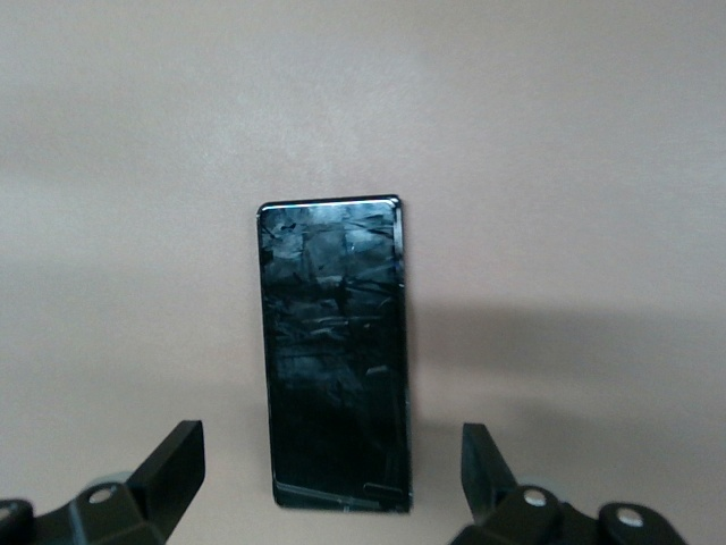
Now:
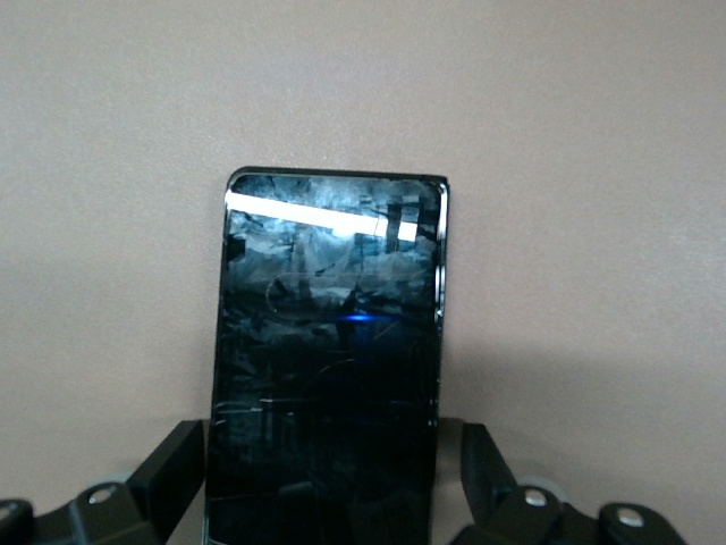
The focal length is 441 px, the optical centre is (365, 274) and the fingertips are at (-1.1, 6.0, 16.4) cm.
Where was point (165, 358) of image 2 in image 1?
[232, 329]
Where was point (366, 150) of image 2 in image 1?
[345, 176]
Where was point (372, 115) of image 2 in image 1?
[346, 152]
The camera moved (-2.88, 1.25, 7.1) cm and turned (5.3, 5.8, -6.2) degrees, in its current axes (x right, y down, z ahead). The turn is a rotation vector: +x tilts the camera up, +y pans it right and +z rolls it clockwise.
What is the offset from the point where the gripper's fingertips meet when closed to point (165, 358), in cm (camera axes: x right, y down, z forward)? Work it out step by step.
Same point in image 1: (232, 329)
Lens distortion: small
Without the rotation = (232, 329) rotated by (-5.3, -5.8, 6.2) degrees = (171, 356)
Disparity in x = 171 - 165 = 6 px, too small to triangulate
Estimated depth ≈ 15.0 cm
Right of the camera = (x - centre x) × depth / focal length = (165 - 365) × 15.0 / 441 = -6.8 cm
Down from the camera = (y - centre y) × depth / focal length = (358 - 274) × 15.0 / 441 = 2.9 cm
Offset = (right, down, depth) - fingertips = (-6.8, 2.9, 15.0) - (-1.1, 6.0, 16.4) = (-5.7, -3.1, -1.4) cm
Between the fingers? no
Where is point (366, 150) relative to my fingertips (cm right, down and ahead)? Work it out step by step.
Same point in image 1: (345, 176)
Lens distortion: small
Without the rotation = (345, 176) rotated by (-5.3, -5.8, 6.2) degrees = (309, 213)
Disparity in y = 213 - 150 = 63 px
Pixels from centre = 213 - 274 = -61 px
Depth = (focal length × move down - pixels from centre × move ahead) / disparity = (441 × 1.25 - (-61) × 7.1) / 63 = (551.25 - (-433.1)) / 63 = 984.35 / 63 = 15.6 cm
Right of the camera = (x - centre x) × depth / focal length = (366 - 365) × 15.6 / 441 = 0.0 cm
Down from the camera = (y - centre y) × depth / focal length = (150 - 274) × 15.6 / 441 = -4.4 cm
Offset = (right, down, depth) - fingertips = (0.0, -4.4, 15.6) - (-1.1, 6.0, 16.4) = (1.1, -10.4, -0.8) cm
Between the fingers? no
